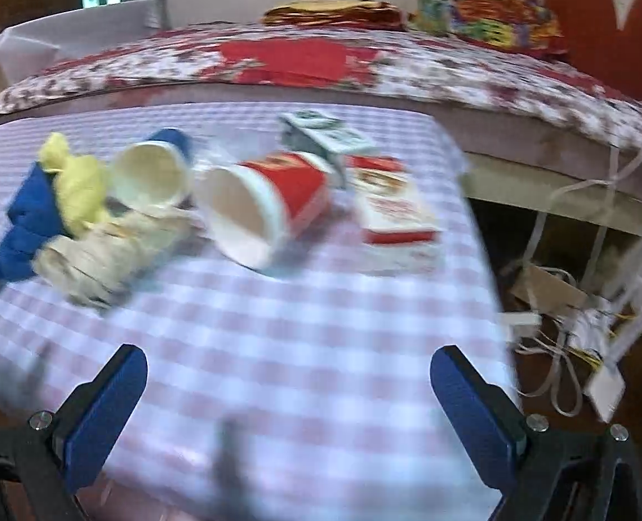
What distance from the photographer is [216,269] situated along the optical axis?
228 mm

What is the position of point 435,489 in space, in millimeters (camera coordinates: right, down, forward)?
(54, 103, 122)

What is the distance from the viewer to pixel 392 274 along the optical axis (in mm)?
226

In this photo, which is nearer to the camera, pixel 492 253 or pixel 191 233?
pixel 191 233

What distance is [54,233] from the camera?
0.22m

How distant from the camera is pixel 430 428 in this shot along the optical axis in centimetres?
14.6

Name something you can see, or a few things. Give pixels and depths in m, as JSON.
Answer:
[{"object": "green-and-white carton", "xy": [320, 131], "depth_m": 0.318}, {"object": "tipped red paper cup", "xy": [267, 206], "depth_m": 0.193}, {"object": "tipped blue paper cup", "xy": [154, 178], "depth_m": 0.270}, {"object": "red-and-white pack", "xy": [395, 211], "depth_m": 0.220}, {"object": "crumpled beige paper", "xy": [112, 256], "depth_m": 0.191}, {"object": "pink-checked table", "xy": [312, 339], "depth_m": 0.187}]

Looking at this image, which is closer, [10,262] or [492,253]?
[10,262]

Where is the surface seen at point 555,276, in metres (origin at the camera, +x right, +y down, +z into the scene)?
(0.575, 0.042, 0.692)

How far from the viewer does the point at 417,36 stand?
2.875ft

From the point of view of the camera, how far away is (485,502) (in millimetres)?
115

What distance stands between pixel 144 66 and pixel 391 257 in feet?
2.12

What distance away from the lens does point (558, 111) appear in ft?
1.51

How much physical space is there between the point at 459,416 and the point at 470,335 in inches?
4.24

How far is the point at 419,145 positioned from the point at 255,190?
0.891 ft

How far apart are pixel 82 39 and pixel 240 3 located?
1101 millimetres

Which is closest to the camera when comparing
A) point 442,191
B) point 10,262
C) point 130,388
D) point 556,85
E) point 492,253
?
point 130,388

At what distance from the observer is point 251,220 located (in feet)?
0.72
